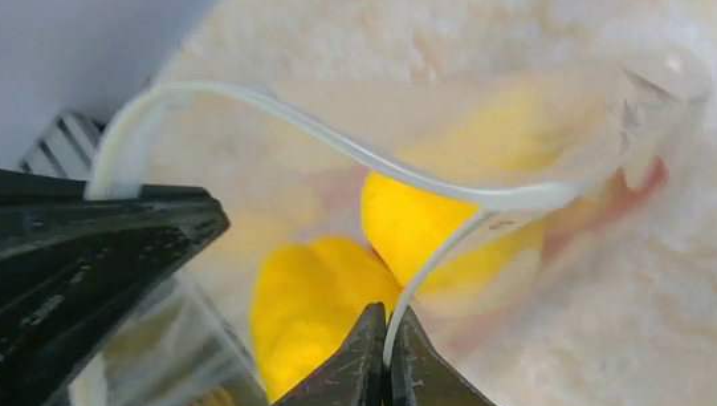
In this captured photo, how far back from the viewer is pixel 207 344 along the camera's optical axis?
458 millimetres

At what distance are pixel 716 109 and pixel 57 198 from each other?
36.7 cm

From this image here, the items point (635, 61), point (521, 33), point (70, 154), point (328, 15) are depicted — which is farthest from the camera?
point (70, 154)

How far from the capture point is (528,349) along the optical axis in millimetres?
369

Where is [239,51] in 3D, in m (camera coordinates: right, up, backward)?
(-0.104, 0.134, -0.525)

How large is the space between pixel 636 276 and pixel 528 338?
0.264ft

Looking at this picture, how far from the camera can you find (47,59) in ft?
1.847

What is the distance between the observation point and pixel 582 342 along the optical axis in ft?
1.166

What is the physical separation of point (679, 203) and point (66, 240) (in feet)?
1.121

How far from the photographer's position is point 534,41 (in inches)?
16.09

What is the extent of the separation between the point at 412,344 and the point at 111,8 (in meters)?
0.557

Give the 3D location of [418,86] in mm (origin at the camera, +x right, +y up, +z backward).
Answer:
(46, 88, -442)

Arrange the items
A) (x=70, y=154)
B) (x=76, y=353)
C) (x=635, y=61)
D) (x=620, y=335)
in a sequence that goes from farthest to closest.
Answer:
1. (x=70, y=154)
2. (x=635, y=61)
3. (x=620, y=335)
4. (x=76, y=353)

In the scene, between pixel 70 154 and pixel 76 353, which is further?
pixel 70 154

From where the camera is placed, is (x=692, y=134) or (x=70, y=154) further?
(x=70, y=154)

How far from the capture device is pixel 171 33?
0.583 m

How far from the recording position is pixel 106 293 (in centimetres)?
15.9

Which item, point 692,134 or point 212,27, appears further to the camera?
point 212,27

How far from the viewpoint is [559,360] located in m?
0.359

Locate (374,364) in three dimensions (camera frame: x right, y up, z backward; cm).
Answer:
(0.3, -2.9, -10.2)

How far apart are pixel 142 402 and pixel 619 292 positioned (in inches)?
12.47

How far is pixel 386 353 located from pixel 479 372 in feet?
0.966

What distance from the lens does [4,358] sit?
0.145m
